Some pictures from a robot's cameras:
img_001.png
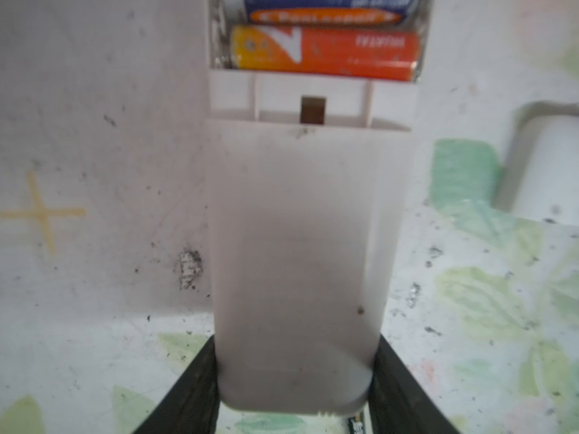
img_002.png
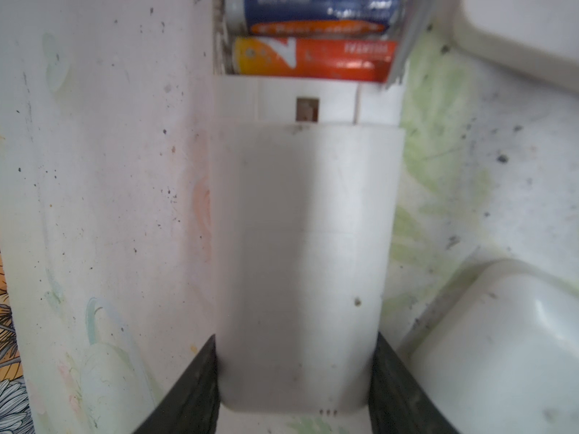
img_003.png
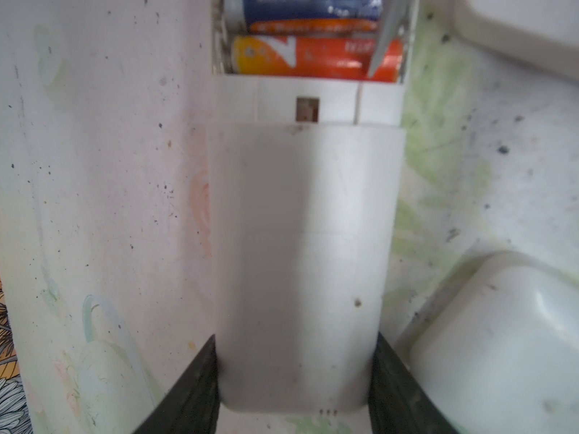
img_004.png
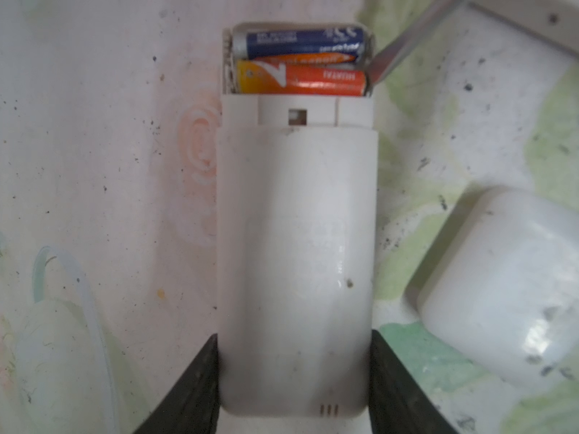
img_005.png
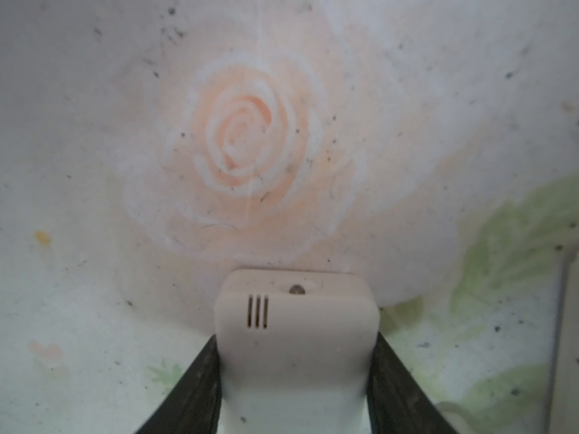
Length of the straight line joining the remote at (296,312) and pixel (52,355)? Looks like 125 mm.
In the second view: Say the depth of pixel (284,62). About 60 mm.
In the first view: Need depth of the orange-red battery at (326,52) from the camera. Depth: 54 mm.
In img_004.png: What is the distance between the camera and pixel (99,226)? Close to 160 mm.
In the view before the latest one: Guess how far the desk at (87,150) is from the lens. Somewhere near 153 mm.
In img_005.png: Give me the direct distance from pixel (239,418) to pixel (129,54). roughly 115 mm
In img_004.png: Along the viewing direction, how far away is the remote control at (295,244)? Maybe 74 mm.
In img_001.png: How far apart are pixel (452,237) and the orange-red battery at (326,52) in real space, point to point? Around 91 mm, point to point.
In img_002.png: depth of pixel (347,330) 75 mm from the camera.
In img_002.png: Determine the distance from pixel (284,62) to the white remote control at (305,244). About 45 mm apart.
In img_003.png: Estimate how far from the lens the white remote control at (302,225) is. Maybe 66 mm.
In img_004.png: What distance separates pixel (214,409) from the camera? It's 88 mm away.
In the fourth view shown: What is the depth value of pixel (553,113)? About 72 mm.
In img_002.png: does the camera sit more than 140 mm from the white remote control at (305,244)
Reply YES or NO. NO.
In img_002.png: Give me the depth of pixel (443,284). 80 mm.
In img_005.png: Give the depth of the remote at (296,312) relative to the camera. Looks like 76 mm.
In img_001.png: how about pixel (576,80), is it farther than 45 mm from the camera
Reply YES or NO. YES.
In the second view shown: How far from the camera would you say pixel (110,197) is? Close to 163 mm.
